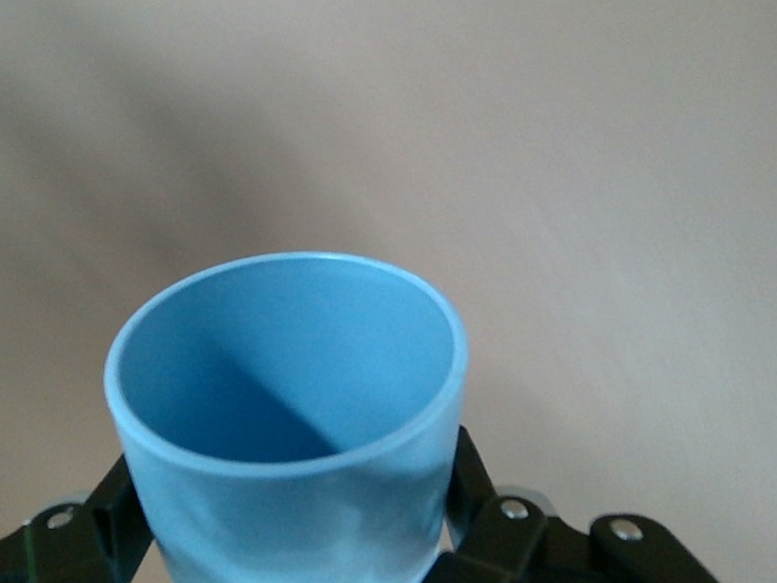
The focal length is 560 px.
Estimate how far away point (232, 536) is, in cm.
10.2
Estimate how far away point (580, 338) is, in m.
0.335
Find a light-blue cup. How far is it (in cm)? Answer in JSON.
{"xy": [285, 388], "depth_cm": 16.9}
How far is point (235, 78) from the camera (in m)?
0.351
